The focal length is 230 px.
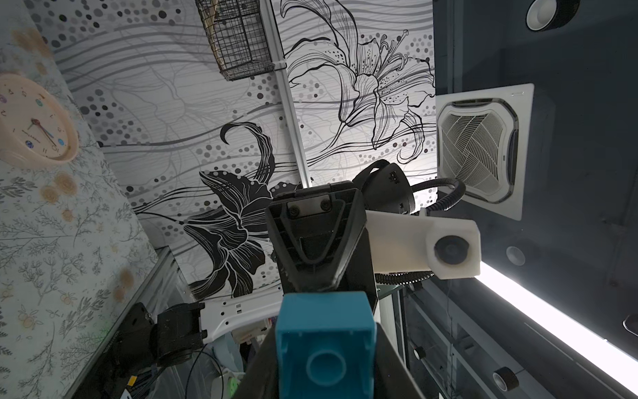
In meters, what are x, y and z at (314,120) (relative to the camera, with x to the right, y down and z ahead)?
(-0.013, -0.246, 0.773)

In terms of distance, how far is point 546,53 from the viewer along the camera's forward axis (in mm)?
1416

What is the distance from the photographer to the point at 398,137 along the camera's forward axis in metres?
0.881

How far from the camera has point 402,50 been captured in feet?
2.580

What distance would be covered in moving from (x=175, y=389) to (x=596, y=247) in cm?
220.2

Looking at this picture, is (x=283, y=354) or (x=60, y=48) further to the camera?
(x=60, y=48)

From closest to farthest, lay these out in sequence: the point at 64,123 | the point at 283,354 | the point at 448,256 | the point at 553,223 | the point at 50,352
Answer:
the point at 283,354 → the point at 448,256 → the point at 50,352 → the point at 64,123 → the point at 553,223

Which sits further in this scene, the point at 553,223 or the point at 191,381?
the point at 553,223

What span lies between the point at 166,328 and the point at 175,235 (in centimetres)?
38.5

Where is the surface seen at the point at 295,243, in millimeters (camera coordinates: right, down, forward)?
(-14, 24, 136)

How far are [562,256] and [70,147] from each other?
2.432 m

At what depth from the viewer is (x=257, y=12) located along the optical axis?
0.620m

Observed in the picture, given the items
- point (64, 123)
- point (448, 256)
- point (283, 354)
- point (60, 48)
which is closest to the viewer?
point (283, 354)

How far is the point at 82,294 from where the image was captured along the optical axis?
40.5cm

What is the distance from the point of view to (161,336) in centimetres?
41.6

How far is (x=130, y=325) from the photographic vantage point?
487 mm

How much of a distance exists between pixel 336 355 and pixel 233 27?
2.439ft

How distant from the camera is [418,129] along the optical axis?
2.945ft

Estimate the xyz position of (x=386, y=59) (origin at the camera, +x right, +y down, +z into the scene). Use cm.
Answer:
(22.9, -44.0, 78.1)

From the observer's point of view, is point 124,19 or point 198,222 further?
point 198,222

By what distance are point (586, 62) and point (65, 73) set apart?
221.5cm

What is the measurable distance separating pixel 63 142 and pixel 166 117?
0.260 metres

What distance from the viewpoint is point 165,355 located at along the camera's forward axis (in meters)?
0.406
